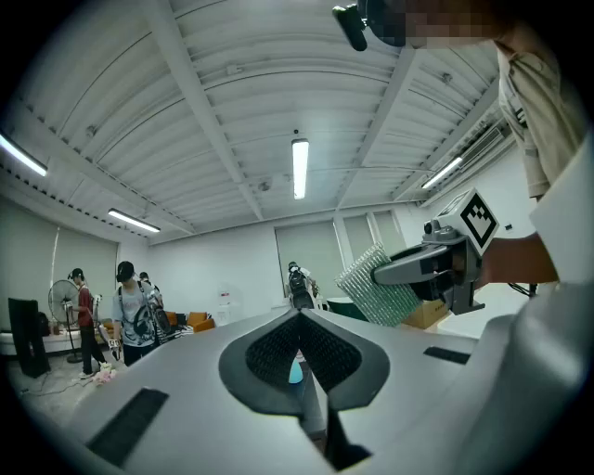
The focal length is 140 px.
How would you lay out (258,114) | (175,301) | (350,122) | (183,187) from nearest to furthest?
(258,114), (350,122), (183,187), (175,301)

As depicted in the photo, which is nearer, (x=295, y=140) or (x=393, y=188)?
(x=295, y=140)

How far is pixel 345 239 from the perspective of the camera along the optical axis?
3393 millimetres

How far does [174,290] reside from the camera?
3.00 m

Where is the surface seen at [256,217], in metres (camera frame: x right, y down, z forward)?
(-0.980, -0.510, 3.341)

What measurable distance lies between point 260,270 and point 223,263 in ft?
3.20

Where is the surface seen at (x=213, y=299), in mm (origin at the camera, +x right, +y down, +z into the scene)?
(-2056, 1498, 3005)

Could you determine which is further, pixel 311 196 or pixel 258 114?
pixel 311 196

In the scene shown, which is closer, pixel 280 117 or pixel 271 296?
pixel 280 117

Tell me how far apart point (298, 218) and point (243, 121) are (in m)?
2.57

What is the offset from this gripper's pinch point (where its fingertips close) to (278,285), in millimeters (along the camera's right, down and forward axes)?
(-422, 1039, 3050)

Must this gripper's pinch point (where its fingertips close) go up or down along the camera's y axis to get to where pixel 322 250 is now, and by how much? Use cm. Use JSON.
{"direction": "down", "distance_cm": 24.0}

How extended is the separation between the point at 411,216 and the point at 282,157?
4.11 metres

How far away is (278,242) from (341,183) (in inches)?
79.94

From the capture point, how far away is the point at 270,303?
3025mm

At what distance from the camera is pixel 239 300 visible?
3.02 m

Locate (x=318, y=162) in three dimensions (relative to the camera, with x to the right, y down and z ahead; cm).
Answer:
(35.8, -123.2, 211.1)

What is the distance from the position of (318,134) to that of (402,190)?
286.5 centimetres

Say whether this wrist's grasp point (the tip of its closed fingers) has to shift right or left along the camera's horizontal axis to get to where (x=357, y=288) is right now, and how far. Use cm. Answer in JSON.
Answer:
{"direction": "right", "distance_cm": 8.1}

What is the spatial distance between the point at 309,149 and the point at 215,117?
127.4cm

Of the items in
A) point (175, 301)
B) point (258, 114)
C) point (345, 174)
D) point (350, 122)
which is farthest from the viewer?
point (175, 301)

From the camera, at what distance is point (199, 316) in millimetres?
2715

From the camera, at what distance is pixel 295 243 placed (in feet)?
11.60

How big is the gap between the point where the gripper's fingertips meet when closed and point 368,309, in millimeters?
136

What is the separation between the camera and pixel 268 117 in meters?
1.25

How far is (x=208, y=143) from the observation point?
1359 millimetres

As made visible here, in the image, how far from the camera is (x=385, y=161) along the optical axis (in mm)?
2213
